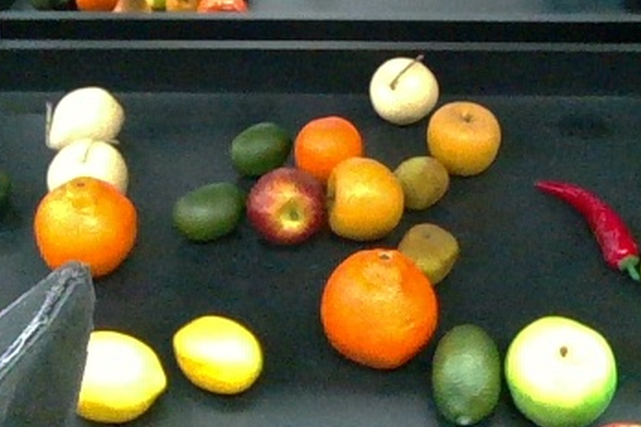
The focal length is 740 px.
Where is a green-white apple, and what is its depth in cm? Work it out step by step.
Location: (560, 365)
Edges: (505, 374), (616, 374)
Apparent span = 616 - 505 = 111 px
True span ~ 8.1 cm
Depth = focal length * true span / apparent span = 740 * 8.1 / 111 = 54.0 cm
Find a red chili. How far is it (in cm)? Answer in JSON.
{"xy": [614, 238], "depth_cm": 72.0}
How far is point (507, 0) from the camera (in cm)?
128.9
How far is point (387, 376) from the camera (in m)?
0.611
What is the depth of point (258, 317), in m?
0.672
